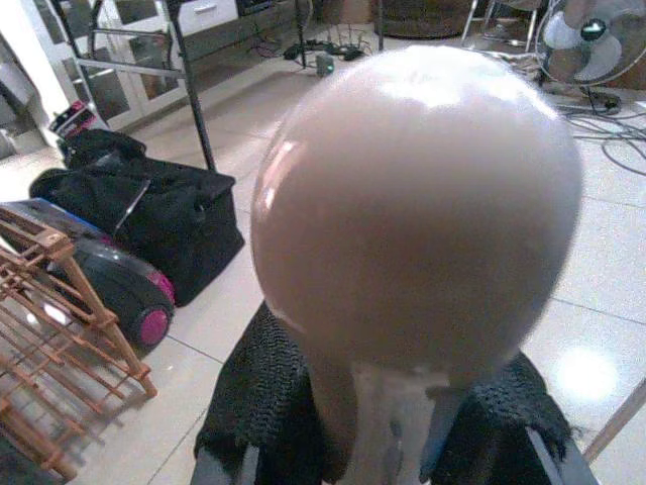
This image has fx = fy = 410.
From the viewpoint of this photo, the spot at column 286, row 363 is 0.062 metres away.
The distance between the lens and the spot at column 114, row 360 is 0.947 metres.
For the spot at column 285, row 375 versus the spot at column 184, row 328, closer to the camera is the spot at column 285, row 375.
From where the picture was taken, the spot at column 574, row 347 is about 0.950 metres away.
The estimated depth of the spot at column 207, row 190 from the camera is 1.097 metres.
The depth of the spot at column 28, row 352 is 0.925 metres.
